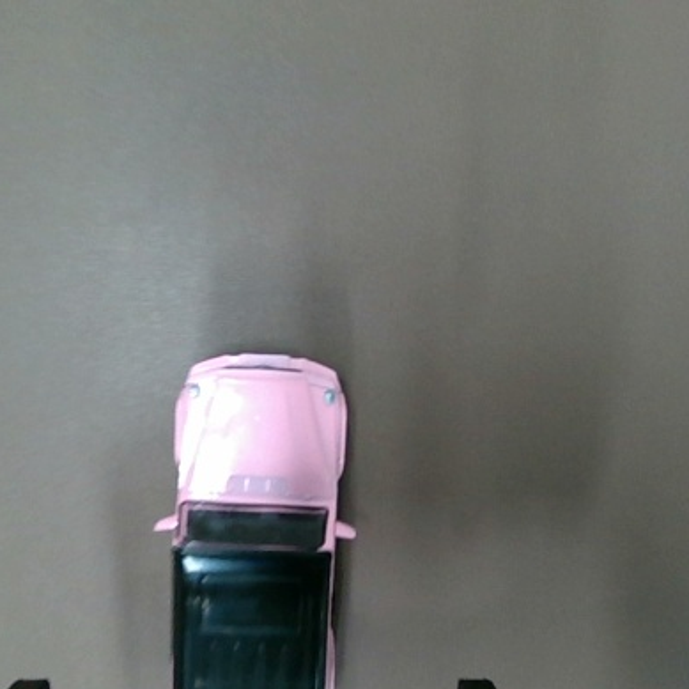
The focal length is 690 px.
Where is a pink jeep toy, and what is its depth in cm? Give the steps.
Pixel: (255, 530)
Edges: (173, 574), (333, 570)
Size in the image = √((333 - 173)² + (574 - 570)²) = 160 px
Physical size ≈ 4.2 cm
Distance = focal length × physical size / size in the image = 690 × 4.2 / 160 = 18.1 cm
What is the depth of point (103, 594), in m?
0.233
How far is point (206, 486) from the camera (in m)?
0.193
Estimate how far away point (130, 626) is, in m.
0.234
